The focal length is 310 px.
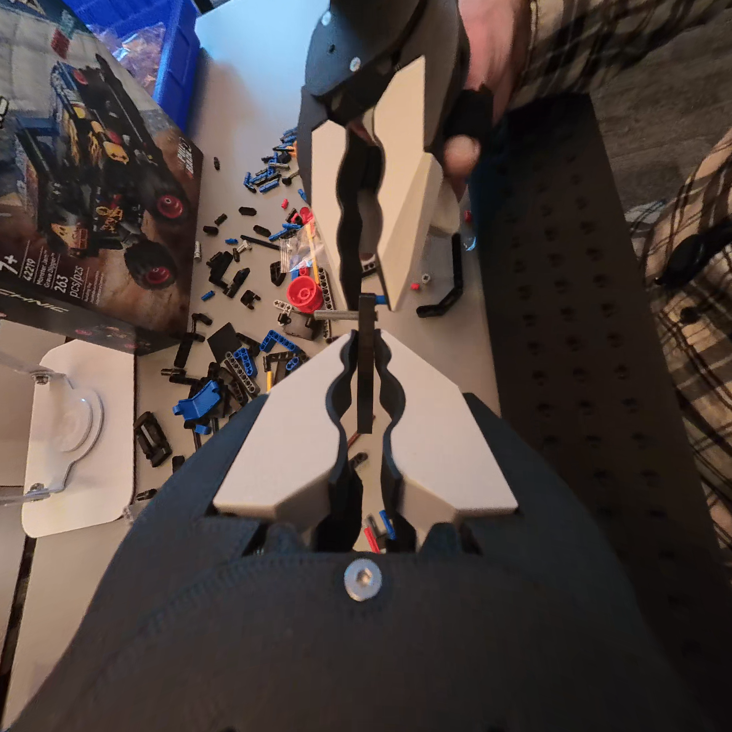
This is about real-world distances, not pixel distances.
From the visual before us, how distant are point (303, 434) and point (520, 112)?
1.082 ft

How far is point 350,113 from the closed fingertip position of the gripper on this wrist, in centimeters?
11.6

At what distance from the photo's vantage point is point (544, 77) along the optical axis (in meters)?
0.22

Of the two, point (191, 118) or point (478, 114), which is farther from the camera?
point (191, 118)

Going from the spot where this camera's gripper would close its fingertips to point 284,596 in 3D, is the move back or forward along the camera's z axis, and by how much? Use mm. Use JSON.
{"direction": "back", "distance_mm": 105}

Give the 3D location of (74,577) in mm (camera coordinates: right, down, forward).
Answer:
(-300, 217, 316)

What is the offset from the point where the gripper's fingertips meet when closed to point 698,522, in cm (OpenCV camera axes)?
(18.4, 10.2, 1.8)

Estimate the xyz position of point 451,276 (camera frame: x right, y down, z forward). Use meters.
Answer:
(0.074, -0.077, 0.265)

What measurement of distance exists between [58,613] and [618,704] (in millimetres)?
487

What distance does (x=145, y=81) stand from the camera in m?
0.40

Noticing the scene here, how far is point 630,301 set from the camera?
20.4 cm

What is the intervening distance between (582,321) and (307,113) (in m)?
0.21

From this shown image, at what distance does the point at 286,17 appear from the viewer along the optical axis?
41.4 cm

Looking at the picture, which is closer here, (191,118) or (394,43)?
(394,43)

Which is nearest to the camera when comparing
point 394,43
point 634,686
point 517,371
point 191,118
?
point 634,686

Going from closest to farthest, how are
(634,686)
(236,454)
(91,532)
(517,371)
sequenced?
(634,686) → (236,454) → (517,371) → (91,532)

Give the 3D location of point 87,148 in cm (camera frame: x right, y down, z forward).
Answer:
(-24.1, -18.8, 26.6)

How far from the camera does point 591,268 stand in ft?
0.71

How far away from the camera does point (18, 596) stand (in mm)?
338

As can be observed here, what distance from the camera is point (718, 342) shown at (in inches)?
7.65

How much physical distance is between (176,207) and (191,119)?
18.2 cm

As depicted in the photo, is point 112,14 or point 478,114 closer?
point 478,114

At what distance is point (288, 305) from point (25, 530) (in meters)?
0.39

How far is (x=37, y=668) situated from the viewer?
1.000ft

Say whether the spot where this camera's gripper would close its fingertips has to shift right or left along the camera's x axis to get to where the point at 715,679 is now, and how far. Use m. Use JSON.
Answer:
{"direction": "right", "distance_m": 0.176}

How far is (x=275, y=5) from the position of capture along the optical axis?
42.8cm

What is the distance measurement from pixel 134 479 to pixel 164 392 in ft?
0.30
